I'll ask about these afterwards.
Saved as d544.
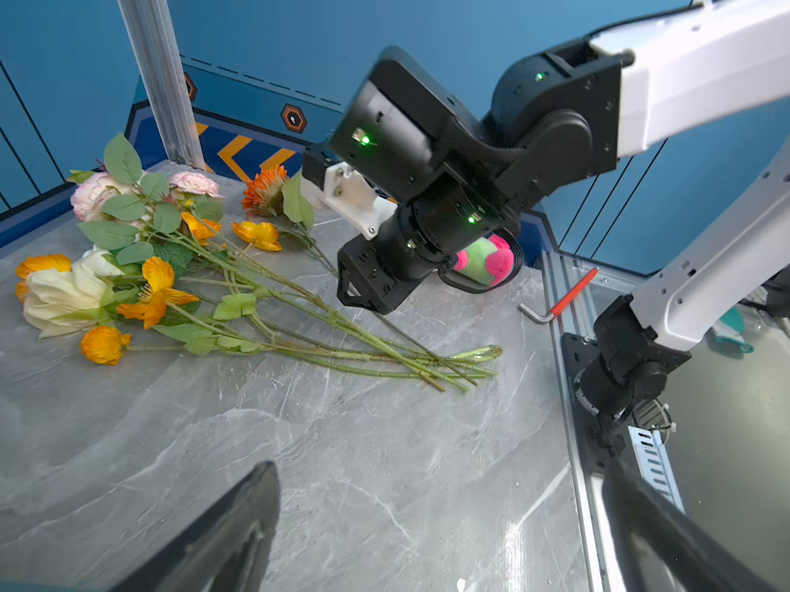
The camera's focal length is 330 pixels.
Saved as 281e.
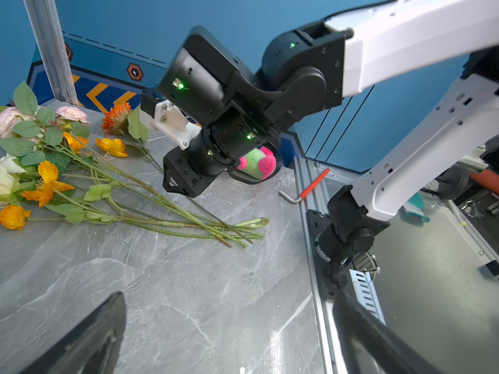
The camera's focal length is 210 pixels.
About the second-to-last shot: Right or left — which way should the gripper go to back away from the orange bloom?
right
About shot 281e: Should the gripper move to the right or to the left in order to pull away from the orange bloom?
right
